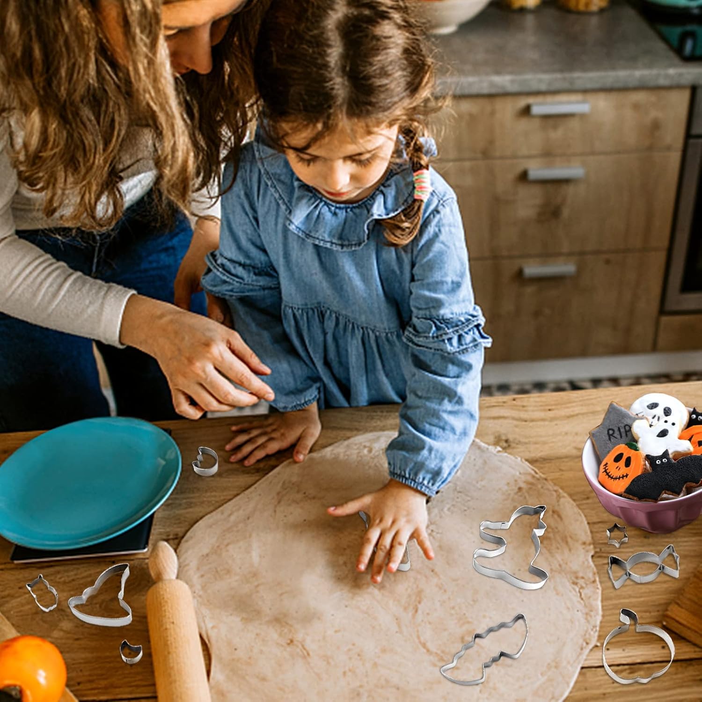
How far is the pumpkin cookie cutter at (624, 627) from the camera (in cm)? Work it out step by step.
Opposite edges: (652, 625), (620, 684)
Actual size across the view: about 6.7 cm
Size in pixels = sqrt((652 - 620)^2 + (684 - 625)^2) = 67 px
Focal length: about 820 px
Distance = focal length * actual size / size in pixels = 820 * 6.7 / 67 = 82.0 cm
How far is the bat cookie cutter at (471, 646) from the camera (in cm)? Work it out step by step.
Opposite edges: (445, 678), (527, 621)
Actual size across the view: about 10.0 cm
Size in pixels = sqrt((527 - 445)^2 + (678 - 621)^2) = 100 px
Distance = focal length * actual size / size in pixels = 820 * 10.0 / 100 = 82.0 cm
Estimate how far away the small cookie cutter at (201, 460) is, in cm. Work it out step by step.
Opposite edges: (205, 446), (205, 477)
Actual size across the view: about 4.0 cm
Size in pixels = 477 - 446 = 31 px
Distance = focal length * actual size / size in pixels = 820 * 4.0 / 31 = 105.8 cm
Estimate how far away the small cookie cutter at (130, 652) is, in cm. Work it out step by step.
Opposite edges: (127, 640), (127, 664)
Actual size across the view: about 2.4 cm
Size in pixels = 664 - 640 = 24 px
Distance = focal length * actual size / size in pixels = 820 * 2.4 / 24 = 82.0 cm
